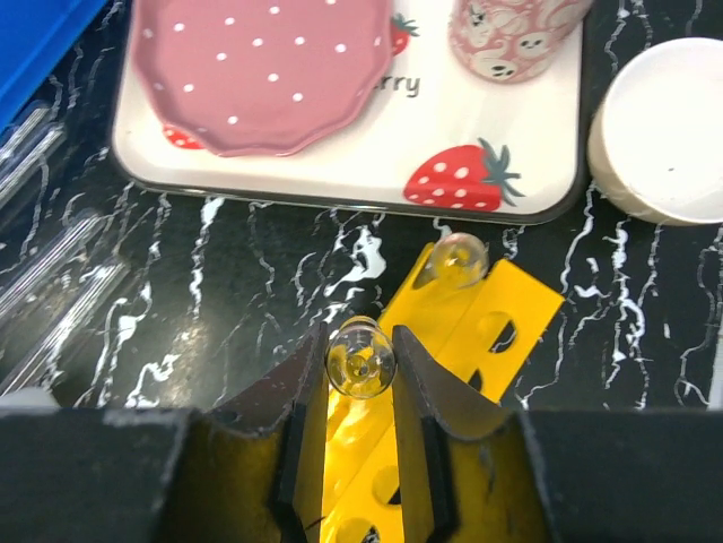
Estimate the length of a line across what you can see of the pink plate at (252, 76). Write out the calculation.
Real size ≈ 17.8 cm
Edge pixels: (139, 78), (380, 78)
Apparent size = 380 - 139 = 241 px
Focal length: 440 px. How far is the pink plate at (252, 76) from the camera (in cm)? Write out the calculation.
Distance = focal length × real size / apparent size = 440 × 17.8 / 241 = 32.5 cm
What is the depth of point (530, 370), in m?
0.316
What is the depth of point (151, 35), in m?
0.335
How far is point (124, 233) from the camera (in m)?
0.339
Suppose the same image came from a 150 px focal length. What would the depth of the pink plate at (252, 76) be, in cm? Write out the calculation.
Distance = focal length × real size / apparent size = 150 × 17.8 / 241 = 11.1 cm
